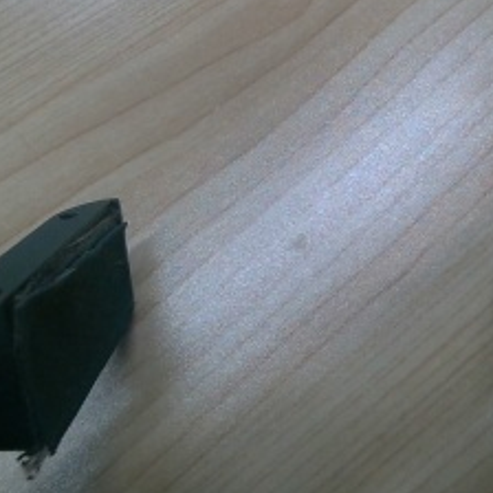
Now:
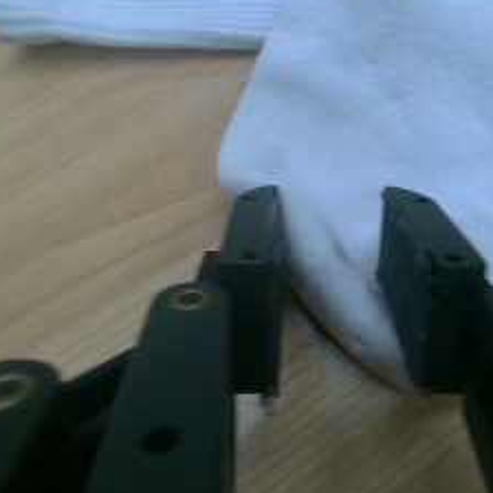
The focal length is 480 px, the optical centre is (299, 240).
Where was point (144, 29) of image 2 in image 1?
out of view
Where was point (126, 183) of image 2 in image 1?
out of view
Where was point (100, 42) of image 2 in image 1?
out of view
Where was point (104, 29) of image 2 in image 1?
out of view
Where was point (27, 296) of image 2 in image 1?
out of view
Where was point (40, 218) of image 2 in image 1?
out of view
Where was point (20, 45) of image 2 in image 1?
out of view
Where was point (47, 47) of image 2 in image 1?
out of view
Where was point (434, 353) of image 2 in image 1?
on the gripper
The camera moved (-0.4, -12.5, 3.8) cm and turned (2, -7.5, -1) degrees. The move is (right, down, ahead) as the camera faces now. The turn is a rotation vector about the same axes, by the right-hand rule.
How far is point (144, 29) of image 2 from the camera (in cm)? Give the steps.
Same point in image 1: out of view, so can't triangulate
Estimated depth ≈ 13.9 cm
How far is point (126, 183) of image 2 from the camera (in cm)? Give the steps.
Same point in image 1: out of view, so can't triangulate
Estimated depth ≈ 12.8 cm
